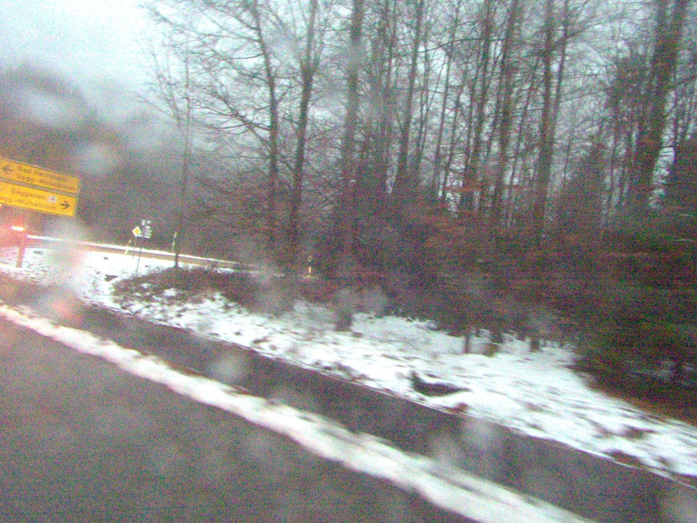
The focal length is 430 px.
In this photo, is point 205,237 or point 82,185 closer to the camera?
point 205,237

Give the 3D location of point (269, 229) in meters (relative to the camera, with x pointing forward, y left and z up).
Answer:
(14.28, 2.57, 0.99)

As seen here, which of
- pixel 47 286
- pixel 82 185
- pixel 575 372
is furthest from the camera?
pixel 82 185

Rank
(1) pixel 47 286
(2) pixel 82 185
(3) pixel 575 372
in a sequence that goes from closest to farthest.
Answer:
(3) pixel 575 372
(1) pixel 47 286
(2) pixel 82 185

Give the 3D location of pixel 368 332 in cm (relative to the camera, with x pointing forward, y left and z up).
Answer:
(1228, -59, -196)

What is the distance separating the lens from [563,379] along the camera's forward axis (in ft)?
23.3

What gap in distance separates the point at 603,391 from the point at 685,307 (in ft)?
5.68

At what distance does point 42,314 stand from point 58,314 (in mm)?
292

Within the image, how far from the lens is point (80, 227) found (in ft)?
48.6

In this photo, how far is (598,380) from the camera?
7.17 m

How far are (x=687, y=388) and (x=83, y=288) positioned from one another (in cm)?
1534

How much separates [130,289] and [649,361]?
14278mm

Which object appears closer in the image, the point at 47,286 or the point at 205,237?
the point at 47,286

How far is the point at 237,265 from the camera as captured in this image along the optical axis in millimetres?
14682

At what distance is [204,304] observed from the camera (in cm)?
1181

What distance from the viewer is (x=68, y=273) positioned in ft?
55.3

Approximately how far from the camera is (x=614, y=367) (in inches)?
277

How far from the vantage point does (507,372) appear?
24.4 feet

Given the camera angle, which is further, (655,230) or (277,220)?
(277,220)

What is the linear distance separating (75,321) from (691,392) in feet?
30.9

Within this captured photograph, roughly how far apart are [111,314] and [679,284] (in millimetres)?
10050

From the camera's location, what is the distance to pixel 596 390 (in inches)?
267

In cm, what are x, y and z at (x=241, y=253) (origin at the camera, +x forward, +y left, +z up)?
(1458, 357, 26)
